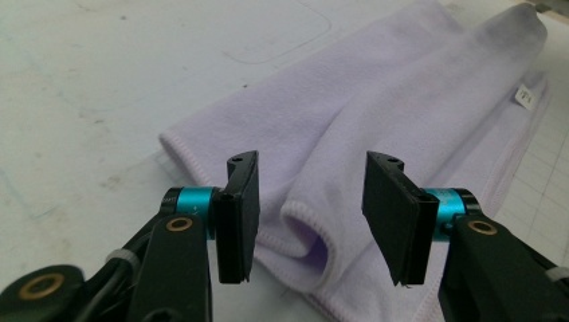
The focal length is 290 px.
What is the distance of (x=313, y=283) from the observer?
0.134 meters

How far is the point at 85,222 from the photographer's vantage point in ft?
0.530

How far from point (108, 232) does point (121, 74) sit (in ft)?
0.459

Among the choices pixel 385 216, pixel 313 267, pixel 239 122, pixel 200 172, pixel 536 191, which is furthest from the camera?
pixel 536 191

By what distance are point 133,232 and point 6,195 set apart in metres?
0.077

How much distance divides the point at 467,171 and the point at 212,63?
0.760ft

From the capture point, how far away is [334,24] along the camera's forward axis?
0.336 meters

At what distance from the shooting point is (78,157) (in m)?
0.185

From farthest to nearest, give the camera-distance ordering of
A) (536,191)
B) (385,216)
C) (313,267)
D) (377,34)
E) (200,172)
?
(377,34) > (536,191) > (200,172) > (313,267) > (385,216)

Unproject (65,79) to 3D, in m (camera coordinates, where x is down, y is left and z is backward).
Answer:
(-0.063, 0.171, -0.225)

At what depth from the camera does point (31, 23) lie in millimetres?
261

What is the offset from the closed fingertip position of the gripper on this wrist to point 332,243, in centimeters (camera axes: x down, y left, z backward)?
(2.7, -1.0, -0.9)

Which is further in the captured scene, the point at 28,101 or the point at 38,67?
the point at 38,67

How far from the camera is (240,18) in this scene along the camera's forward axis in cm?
31.4

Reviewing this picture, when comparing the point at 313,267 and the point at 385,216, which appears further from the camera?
the point at 313,267

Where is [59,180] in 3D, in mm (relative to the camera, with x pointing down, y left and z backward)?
(12, 136, -174)

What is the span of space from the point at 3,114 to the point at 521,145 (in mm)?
404

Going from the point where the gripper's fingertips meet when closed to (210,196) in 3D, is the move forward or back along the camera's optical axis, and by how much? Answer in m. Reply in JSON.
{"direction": "back", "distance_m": 0.034}

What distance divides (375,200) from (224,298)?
0.327ft

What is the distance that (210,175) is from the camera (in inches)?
6.54

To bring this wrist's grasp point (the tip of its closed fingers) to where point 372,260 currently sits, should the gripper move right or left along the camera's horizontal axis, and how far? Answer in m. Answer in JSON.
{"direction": "right", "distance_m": 0.039}

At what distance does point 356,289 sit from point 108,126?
192 mm

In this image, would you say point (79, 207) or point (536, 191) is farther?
point (536, 191)

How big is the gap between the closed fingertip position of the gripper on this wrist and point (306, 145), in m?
0.089

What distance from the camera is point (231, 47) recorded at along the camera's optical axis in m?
0.280

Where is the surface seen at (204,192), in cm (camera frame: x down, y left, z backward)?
(0.9, 2.2, -8.0)

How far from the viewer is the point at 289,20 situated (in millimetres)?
326
